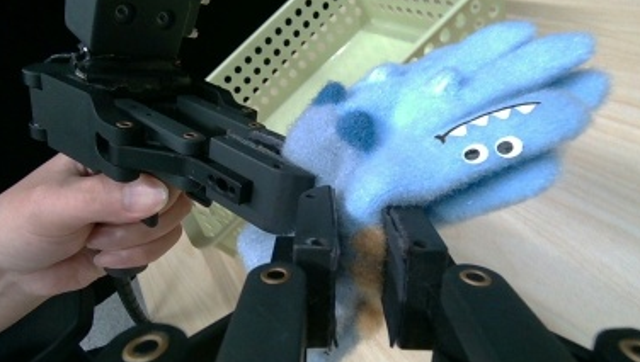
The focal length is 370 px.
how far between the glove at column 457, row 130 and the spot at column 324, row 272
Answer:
around 4.6 cm
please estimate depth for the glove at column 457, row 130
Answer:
around 8.6 cm
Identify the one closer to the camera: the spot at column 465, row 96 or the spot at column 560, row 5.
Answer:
the spot at column 465, row 96
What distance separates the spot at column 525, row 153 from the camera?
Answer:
around 8.0 cm
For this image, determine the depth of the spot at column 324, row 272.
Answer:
around 7.0 cm
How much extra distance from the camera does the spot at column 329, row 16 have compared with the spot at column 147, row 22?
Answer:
around 24.7 cm
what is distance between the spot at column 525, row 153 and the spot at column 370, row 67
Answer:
around 33.9 cm
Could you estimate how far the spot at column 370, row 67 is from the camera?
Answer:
around 39.8 cm
